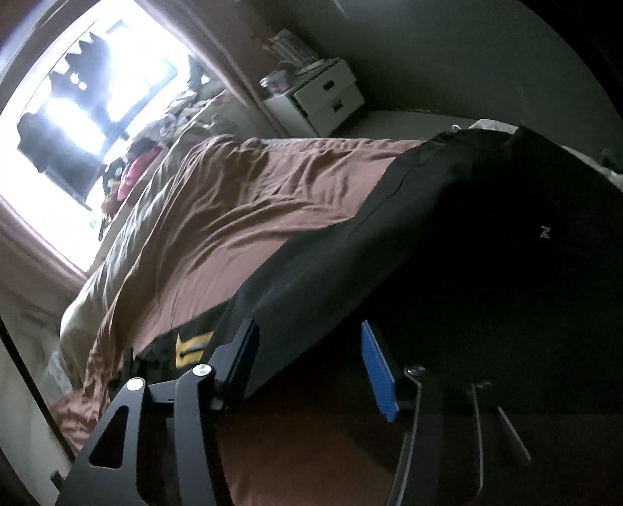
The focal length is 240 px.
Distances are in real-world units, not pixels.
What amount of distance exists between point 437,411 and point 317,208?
26.2 cm

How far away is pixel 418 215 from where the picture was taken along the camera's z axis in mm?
120

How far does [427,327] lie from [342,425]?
8.9 centimetres

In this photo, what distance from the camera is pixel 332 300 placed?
4.84 inches

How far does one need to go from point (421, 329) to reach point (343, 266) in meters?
0.076

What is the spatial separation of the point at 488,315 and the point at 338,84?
1.258 metres

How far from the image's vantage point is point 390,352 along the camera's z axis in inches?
3.08

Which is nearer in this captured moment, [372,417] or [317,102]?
[372,417]

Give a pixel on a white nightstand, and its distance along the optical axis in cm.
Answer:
(327, 101), 99.4 cm

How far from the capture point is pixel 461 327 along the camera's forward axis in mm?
133

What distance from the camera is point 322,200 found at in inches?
11.46

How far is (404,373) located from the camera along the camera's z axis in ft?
0.215

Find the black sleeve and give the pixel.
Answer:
[350,253]

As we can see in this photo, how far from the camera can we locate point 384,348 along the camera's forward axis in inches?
3.19

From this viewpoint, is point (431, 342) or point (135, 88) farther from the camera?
point (135, 88)

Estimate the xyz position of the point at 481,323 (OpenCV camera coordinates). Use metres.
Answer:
(0.115, 0.040, 0.126)

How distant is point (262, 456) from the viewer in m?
0.151

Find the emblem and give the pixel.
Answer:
(193,346)

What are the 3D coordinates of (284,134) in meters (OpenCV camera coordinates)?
(-0.124, -0.718, 1.210)

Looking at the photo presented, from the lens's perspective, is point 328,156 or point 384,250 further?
point 328,156
